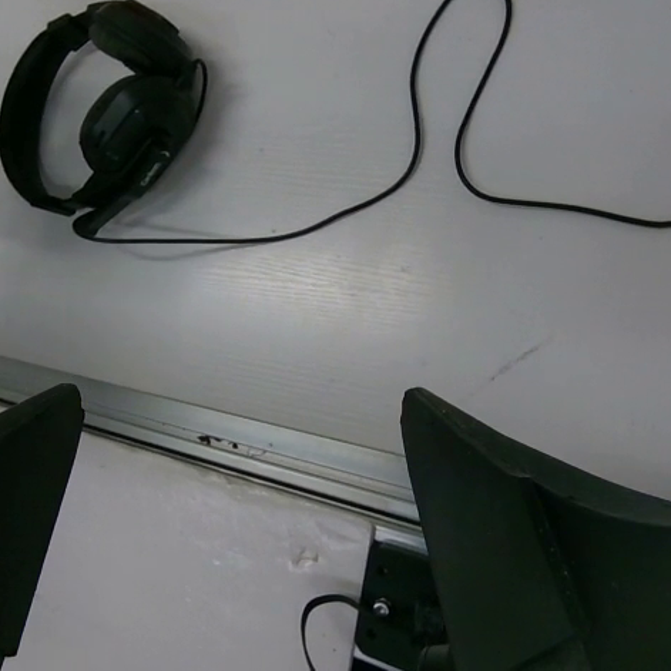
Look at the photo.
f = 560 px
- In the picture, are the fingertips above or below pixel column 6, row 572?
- above
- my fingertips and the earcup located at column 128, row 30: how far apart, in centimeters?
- 34.2 centimeters
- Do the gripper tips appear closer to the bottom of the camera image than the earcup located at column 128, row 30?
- yes
